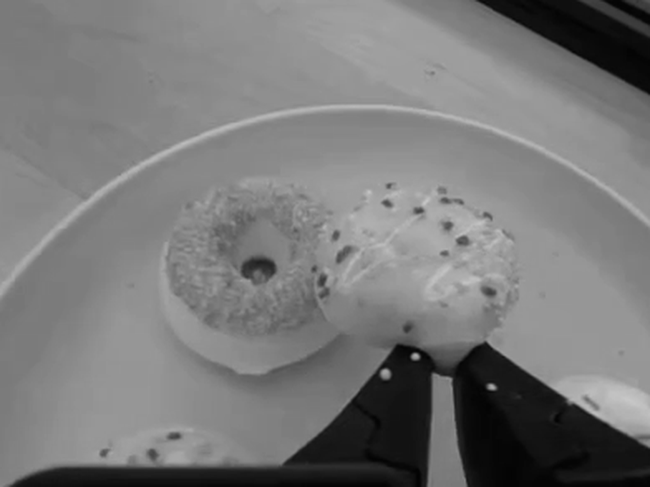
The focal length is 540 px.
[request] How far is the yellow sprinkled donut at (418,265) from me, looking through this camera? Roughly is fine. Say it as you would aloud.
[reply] ten centimetres
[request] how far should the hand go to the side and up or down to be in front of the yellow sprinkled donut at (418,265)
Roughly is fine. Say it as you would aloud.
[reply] one centimetre left, two centimetres up
